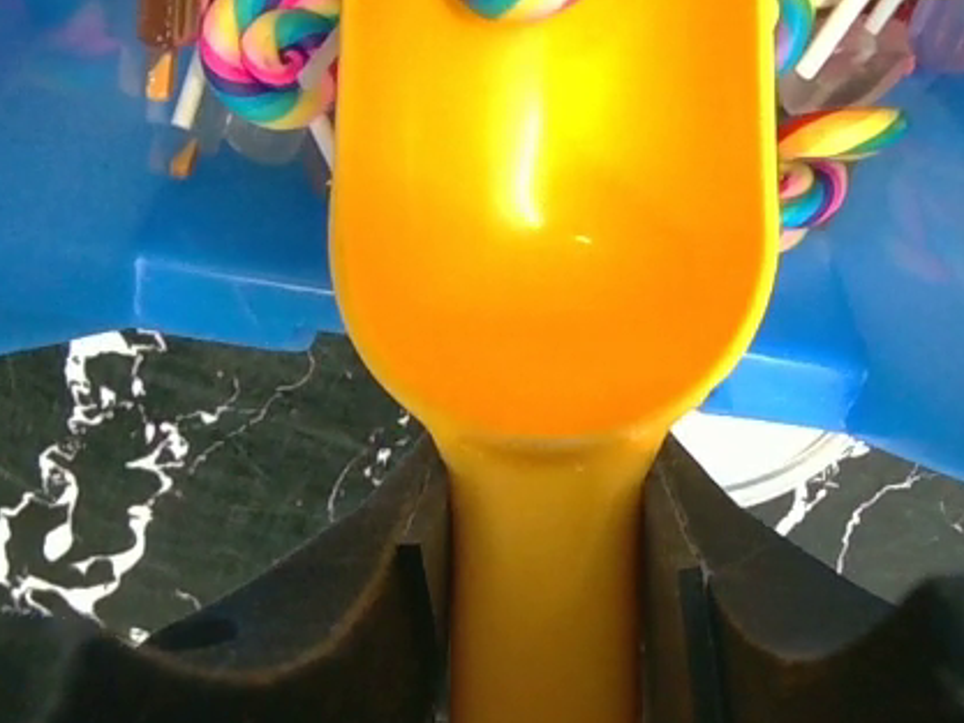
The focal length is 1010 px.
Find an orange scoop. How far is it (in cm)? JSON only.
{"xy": [551, 199], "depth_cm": 15.0}
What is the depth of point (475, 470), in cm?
11.8
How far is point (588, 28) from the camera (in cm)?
14.9
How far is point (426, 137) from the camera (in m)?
0.14
